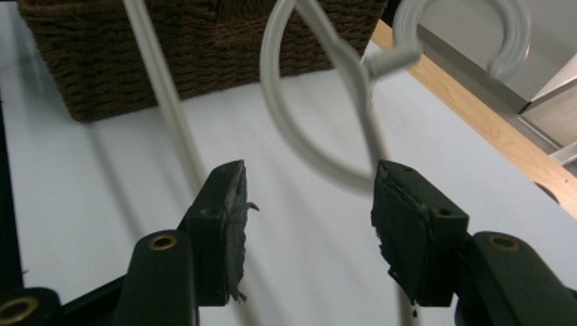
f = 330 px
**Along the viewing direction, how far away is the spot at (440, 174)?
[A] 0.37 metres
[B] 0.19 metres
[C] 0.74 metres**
[A]

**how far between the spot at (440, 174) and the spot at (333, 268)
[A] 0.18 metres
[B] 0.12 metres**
[A]

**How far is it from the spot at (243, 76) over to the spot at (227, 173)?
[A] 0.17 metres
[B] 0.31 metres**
[B]

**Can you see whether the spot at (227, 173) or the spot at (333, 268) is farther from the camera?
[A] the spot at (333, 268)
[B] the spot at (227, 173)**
[A]

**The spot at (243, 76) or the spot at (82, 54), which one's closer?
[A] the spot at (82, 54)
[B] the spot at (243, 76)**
[A]

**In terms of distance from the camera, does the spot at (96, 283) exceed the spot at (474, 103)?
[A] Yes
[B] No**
[B]

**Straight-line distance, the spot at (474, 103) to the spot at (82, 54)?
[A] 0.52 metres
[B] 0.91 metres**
[A]

